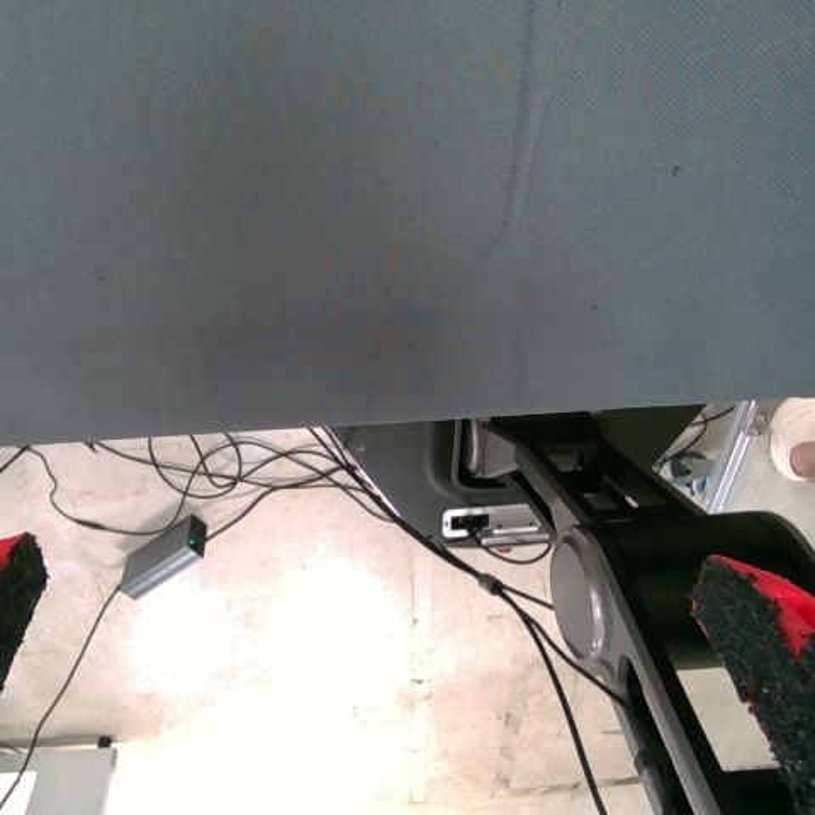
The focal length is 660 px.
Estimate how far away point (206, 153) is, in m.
0.19
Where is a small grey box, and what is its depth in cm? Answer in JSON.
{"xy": [160, 559], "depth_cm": 140.4}
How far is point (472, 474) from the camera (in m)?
0.92
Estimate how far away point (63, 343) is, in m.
0.22
